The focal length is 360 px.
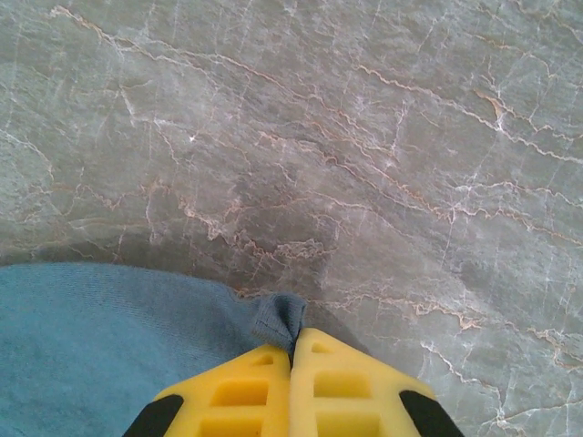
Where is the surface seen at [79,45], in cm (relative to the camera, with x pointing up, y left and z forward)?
(7.2, 8.6, 14.7)

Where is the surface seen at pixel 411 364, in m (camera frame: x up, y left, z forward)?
(-0.069, -0.059, 0.169)

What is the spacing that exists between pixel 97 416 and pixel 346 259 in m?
0.128

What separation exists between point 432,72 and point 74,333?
0.189 metres

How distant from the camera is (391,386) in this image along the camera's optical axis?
0.062 meters

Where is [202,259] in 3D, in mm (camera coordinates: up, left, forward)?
(-18, 37, 158)

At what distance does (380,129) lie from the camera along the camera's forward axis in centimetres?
15.7

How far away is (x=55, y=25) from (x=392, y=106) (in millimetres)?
145

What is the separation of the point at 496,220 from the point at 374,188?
60mm

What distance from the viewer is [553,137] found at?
16.2 cm

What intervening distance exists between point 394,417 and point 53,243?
15.6cm

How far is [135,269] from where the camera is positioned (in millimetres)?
145

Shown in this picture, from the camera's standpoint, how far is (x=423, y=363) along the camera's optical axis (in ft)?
0.554

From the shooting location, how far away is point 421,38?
0.155 m

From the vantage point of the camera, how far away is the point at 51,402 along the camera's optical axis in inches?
6.00

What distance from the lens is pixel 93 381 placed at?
5.95 inches

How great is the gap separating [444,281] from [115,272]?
0.144 meters

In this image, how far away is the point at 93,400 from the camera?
0.500 ft
